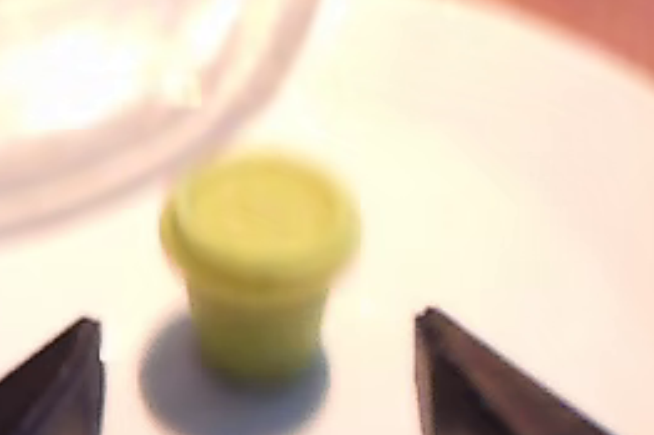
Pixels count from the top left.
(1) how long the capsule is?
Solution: About 1.5 inches.
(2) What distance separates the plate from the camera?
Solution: About 7.8 inches.
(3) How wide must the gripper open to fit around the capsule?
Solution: About 1.0 inches.
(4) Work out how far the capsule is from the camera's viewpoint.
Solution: About 6.5 inches.
